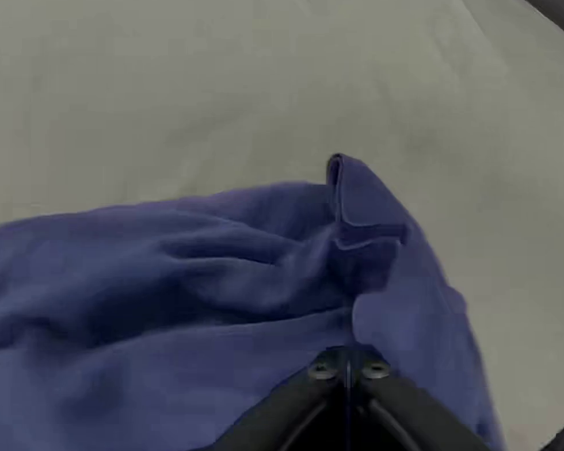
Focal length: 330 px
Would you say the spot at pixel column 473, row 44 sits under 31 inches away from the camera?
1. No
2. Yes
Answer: 2.
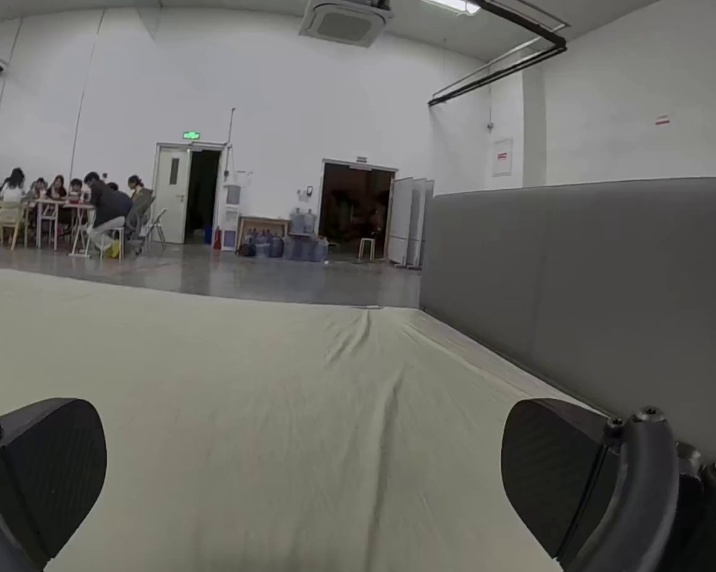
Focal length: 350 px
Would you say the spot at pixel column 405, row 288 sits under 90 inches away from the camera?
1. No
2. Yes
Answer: 1.
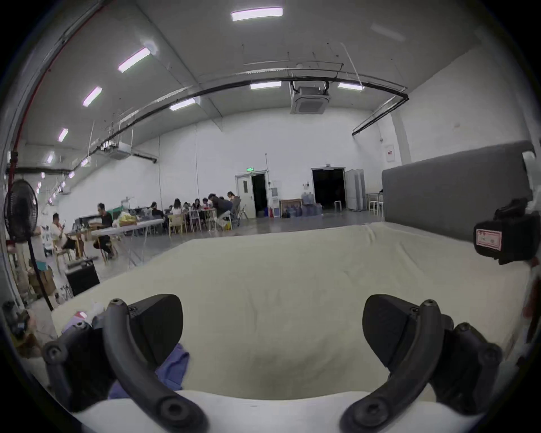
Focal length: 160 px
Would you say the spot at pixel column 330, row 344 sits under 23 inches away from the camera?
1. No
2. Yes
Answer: 2.
